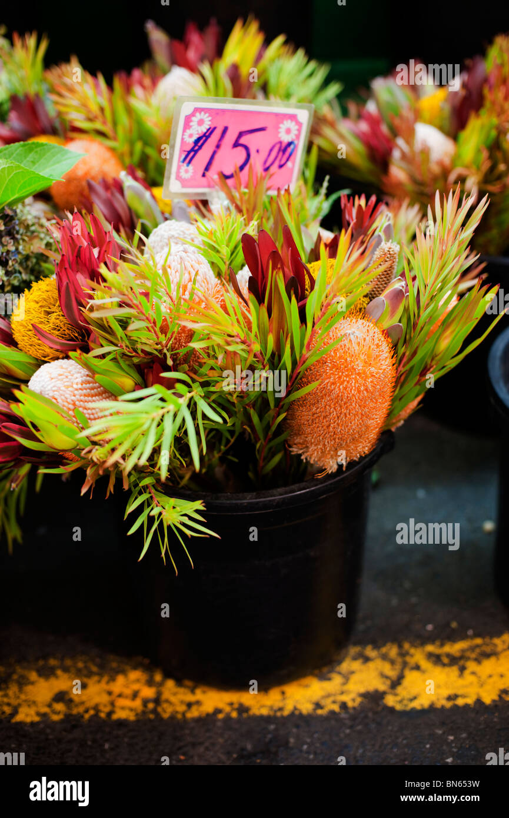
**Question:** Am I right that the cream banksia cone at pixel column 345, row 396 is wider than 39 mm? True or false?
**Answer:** true

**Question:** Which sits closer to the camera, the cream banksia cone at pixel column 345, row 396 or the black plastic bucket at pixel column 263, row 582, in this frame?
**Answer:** the cream banksia cone

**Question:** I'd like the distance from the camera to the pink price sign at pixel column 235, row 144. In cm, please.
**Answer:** 99.4 cm

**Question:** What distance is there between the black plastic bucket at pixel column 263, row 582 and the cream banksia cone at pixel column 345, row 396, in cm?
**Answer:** 23.8 cm

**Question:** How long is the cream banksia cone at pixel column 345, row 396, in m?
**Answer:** 0.130 m

